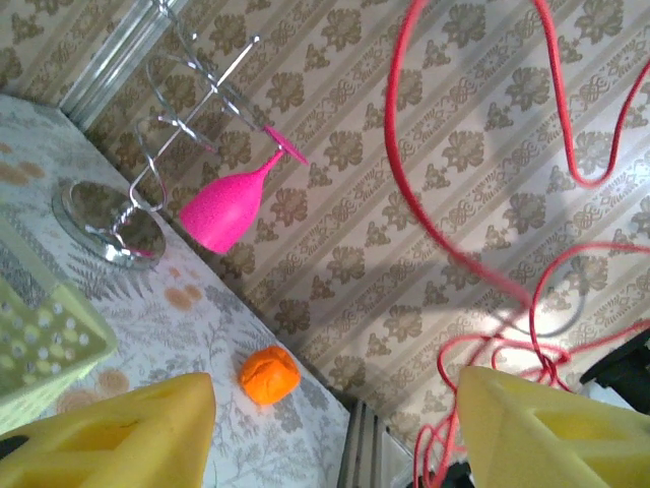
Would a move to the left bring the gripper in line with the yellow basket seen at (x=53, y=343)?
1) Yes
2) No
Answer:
1
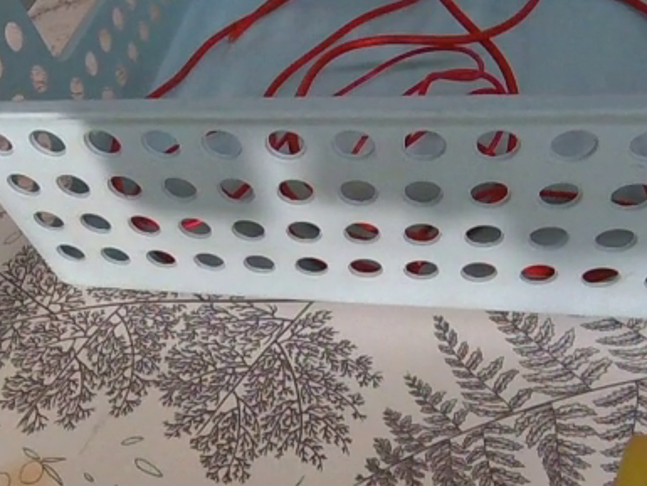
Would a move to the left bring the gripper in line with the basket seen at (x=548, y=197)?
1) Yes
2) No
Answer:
2
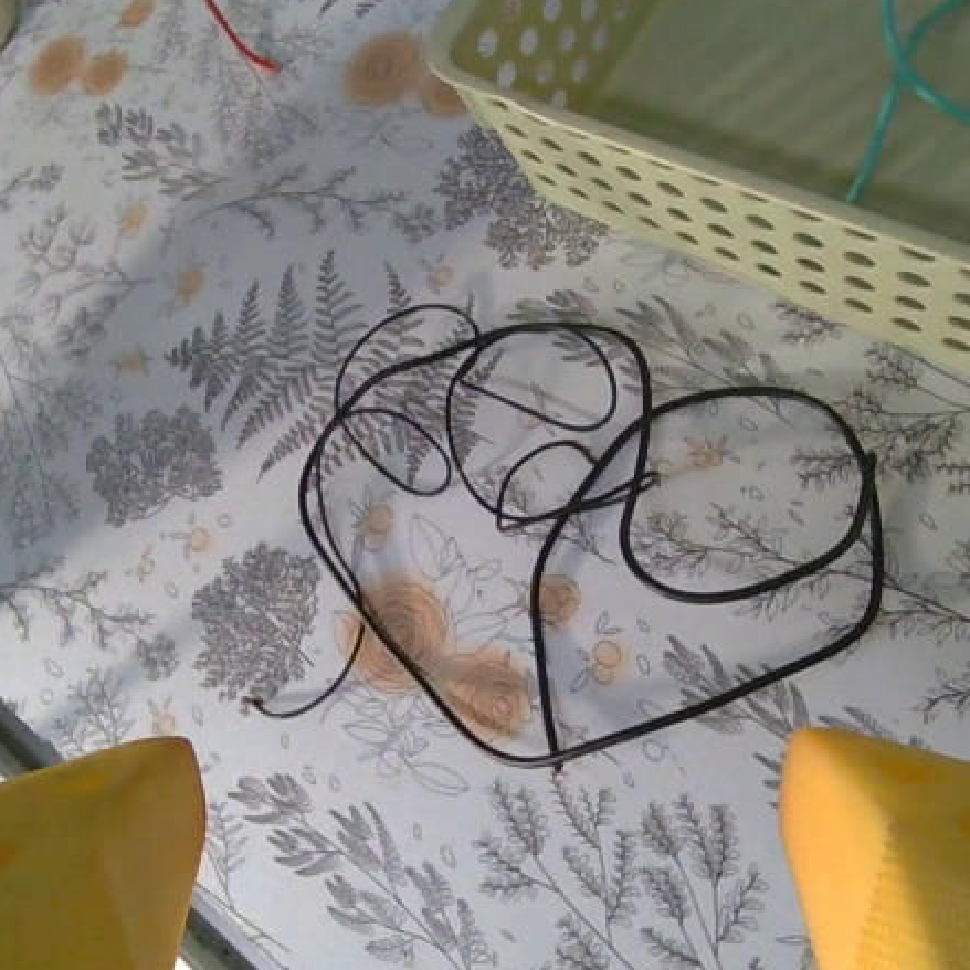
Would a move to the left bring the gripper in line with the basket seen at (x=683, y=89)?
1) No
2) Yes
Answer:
1
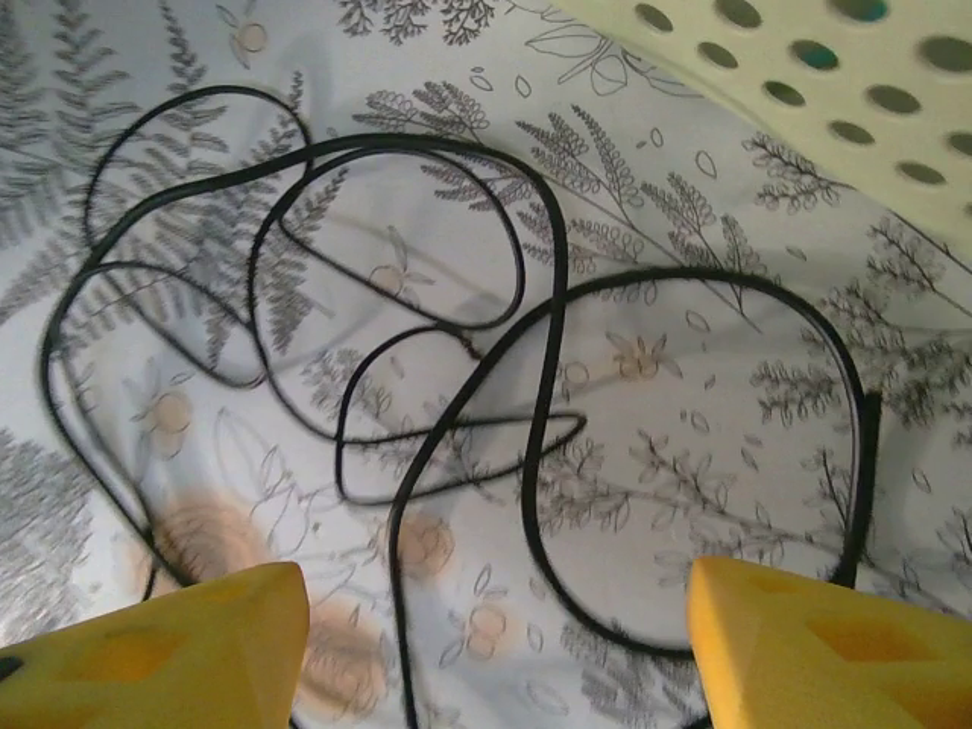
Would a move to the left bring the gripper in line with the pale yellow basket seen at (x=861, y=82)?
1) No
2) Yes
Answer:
1
